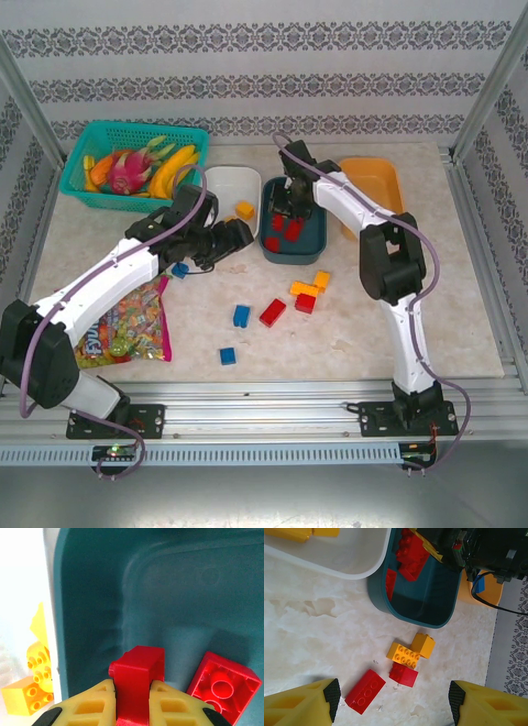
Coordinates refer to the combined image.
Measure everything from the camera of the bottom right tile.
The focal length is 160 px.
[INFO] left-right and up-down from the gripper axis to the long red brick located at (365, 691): 46 millimetres to the left, then 132 millimetres down.
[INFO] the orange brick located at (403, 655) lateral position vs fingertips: 17 millimetres to the right.
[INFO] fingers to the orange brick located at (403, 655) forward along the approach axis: 180 millimetres.
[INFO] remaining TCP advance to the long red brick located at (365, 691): 118 millimetres.
